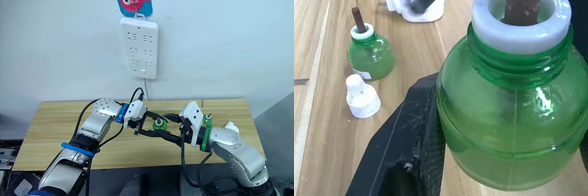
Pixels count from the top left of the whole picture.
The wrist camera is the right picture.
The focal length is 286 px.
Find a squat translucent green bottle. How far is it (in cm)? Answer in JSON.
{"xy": [515, 111], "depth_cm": 6.3}
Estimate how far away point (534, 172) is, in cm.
7.1
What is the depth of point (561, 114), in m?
0.065
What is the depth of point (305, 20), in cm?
38.1
